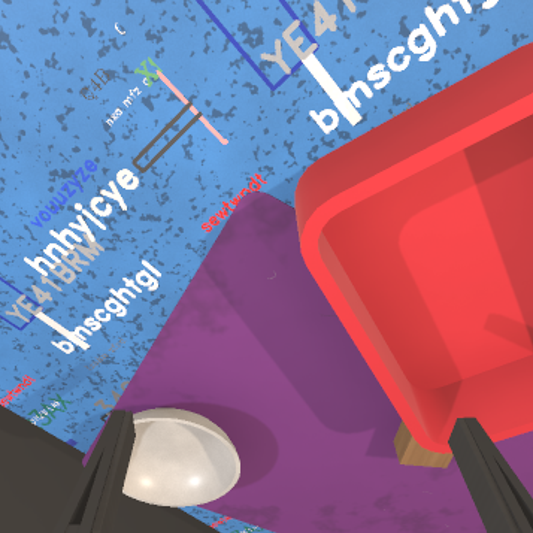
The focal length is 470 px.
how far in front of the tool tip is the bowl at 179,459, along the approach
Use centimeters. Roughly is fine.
14 cm.
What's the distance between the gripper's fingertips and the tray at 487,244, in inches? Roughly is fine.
7 in.
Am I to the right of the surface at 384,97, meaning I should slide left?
No.
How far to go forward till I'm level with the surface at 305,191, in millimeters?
121 mm.
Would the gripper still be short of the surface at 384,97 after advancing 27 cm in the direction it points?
No.
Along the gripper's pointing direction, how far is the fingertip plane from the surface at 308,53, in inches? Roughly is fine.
6 in.
